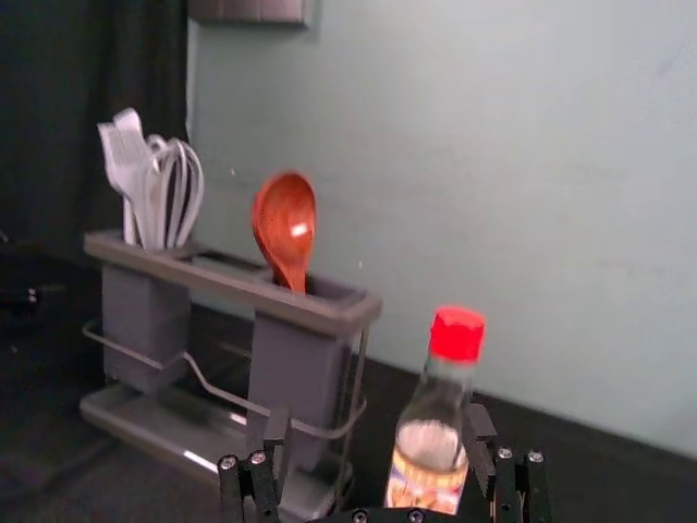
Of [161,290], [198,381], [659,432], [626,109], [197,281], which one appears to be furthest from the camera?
[659,432]

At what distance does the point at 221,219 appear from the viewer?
964mm

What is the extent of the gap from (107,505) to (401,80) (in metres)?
0.73

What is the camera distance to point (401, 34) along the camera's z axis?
0.75 metres

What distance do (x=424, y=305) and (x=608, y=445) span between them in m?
0.43

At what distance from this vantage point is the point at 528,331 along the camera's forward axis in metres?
0.77

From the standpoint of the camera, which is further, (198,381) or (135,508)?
(198,381)

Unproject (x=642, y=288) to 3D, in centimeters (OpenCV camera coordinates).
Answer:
(47.9, 4.2, 69.2)

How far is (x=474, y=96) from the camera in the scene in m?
0.73

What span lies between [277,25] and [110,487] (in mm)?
819

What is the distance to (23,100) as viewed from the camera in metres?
0.72

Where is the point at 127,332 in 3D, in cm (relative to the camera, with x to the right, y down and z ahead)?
(-17.4, 5.6, 33.7)

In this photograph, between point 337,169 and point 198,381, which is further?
point 337,169

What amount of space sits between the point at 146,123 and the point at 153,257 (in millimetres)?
705

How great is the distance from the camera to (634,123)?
0.66 m

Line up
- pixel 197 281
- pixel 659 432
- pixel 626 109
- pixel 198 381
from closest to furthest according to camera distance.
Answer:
1. pixel 197 281
2. pixel 198 381
3. pixel 626 109
4. pixel 659 432

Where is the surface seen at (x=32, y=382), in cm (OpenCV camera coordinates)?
(-29.7, 11.4, 40.0)

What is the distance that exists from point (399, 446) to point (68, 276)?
2.170ft

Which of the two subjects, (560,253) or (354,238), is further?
(354,238)

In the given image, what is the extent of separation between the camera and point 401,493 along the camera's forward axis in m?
0.24

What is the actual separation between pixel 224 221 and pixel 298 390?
75.1 cm

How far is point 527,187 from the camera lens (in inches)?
28.62

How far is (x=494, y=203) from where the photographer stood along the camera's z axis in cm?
75.0
